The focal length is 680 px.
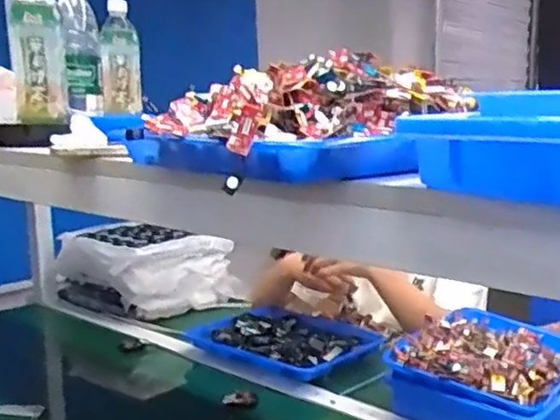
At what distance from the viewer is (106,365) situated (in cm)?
167.3

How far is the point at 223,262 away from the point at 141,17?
2.727 feet

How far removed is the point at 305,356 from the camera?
1115 mm

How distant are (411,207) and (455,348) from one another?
2.133 feet

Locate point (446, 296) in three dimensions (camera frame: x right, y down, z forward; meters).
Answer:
(0.316, 0.164, 1.250)

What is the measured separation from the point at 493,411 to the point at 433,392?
0.280 feet

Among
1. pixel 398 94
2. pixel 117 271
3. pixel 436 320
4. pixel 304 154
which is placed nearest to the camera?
pixel 304 154

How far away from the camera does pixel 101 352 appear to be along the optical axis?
5.413 feet

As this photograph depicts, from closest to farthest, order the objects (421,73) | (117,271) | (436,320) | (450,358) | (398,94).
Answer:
1. (398,94)
2. (421,73)
3. (450,358)
4. (436,320)
5. (117,271)

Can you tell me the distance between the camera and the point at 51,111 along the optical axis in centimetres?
85.7

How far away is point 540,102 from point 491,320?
0.828m

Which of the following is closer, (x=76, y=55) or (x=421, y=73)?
(x=421, y=73)

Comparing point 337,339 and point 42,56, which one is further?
point 337,339

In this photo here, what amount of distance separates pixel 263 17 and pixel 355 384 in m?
1.914

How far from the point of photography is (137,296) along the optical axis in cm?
136.9

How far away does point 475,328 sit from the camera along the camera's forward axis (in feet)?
3.542

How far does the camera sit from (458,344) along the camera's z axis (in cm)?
102.4

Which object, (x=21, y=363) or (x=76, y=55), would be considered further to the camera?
(x=21, y=363)

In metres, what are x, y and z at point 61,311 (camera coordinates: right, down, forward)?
(-0.462, 0.216, 1.475)

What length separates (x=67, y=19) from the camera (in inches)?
35.15

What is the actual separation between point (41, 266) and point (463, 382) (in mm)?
1034

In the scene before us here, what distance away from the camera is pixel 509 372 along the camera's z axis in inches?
35.44

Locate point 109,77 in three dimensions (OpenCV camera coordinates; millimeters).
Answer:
(-255, -200, 1057)
